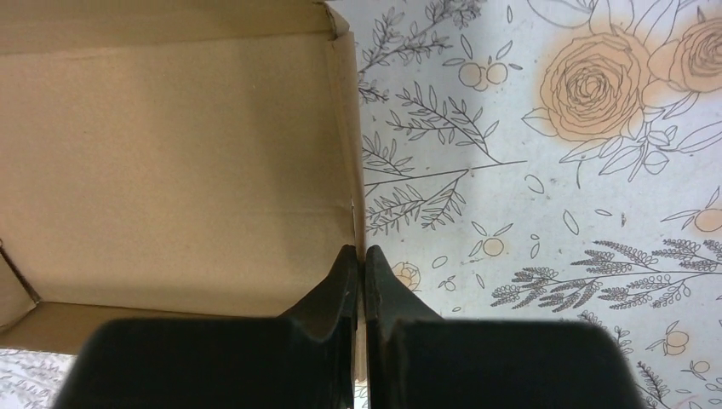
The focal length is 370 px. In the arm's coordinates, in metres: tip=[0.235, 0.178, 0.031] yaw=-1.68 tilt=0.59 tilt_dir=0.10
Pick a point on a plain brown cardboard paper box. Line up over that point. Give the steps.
Plain brown cardboard paper box: pixel (181, 182)
Spot straight below the gripper: (371, 229)
Gap right in the image ≈ -0.080 m
Gap up in the image ≈ 0.025 m
Image right, in the arm's axes = (cos(yaw), sin(yaw)) = (cos(-1.68), sin(-1.68)) = (-0.109, -0.994)
Image up, in the arm's axes = (-sin(yaw), cos(yaw)) = (0.994, -0.109)
Move = gap right · image right + gap up · image up = -0.080 · (-0.109, -0.994) + 0.025 · (0.994, -0.109) = (0.034, 0.077) m
Goal = tip + move = (0.235, 0.178) + (0.034, 0.077) = (0.269, 0.255) m
Distance to move = √(0.034² + 0.077²) = 0.084 m
Lined up already (within 0.02 m)? 0.084 ≥ 0.02, so no
